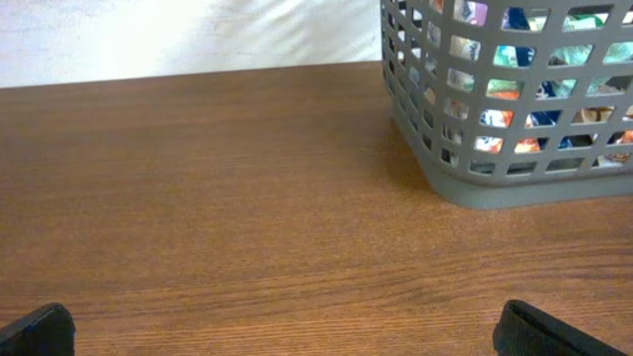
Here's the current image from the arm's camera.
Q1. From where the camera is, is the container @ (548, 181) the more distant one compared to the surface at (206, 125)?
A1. no

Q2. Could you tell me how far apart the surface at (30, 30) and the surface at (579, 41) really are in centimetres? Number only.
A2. 64.1

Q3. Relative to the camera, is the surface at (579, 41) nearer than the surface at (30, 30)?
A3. yes

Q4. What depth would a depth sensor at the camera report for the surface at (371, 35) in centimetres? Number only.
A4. 59.3

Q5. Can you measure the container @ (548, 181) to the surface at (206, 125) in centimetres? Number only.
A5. 35.6

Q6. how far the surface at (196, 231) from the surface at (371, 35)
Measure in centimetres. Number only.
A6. 40.1

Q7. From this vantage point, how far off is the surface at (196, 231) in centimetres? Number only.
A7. 33.8

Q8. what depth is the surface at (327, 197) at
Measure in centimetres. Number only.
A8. 37.0

